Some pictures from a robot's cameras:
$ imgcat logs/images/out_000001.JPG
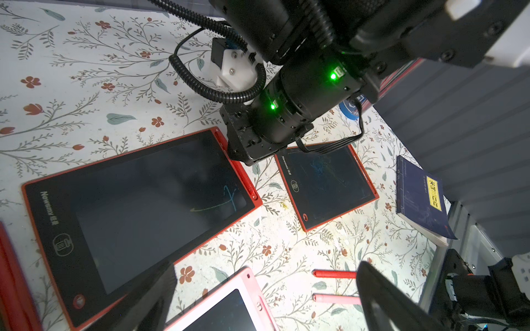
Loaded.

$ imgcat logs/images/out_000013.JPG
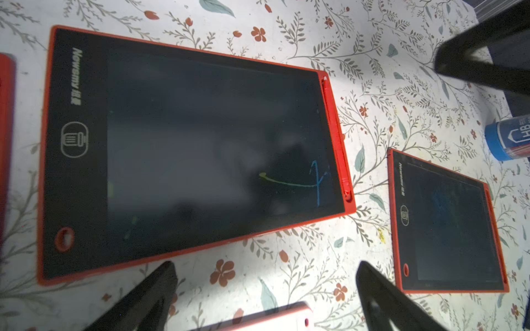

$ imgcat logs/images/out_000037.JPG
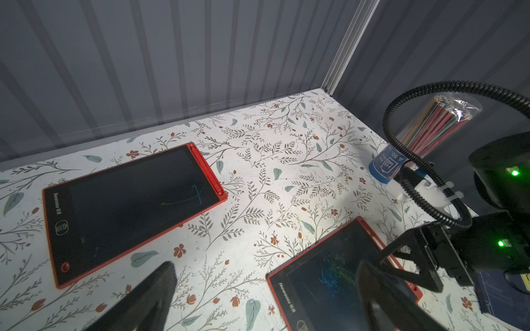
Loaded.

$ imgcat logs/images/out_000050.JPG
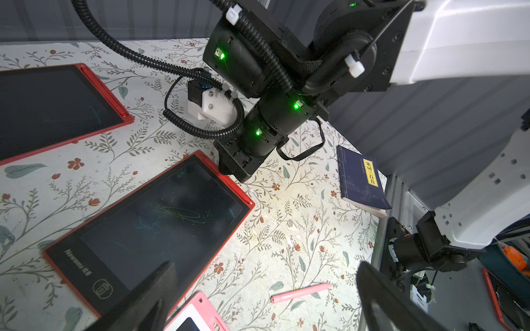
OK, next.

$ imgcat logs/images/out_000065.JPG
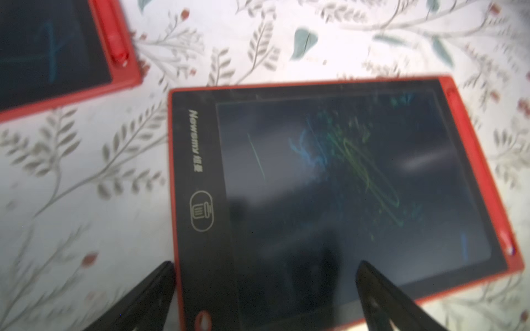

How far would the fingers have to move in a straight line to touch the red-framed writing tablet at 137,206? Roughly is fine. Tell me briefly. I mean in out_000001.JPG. That's about 19 cm.
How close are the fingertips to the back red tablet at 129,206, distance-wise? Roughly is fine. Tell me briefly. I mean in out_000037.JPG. 28 cm, roughly.
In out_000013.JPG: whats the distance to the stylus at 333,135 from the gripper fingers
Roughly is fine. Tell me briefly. That's about 14 cm.
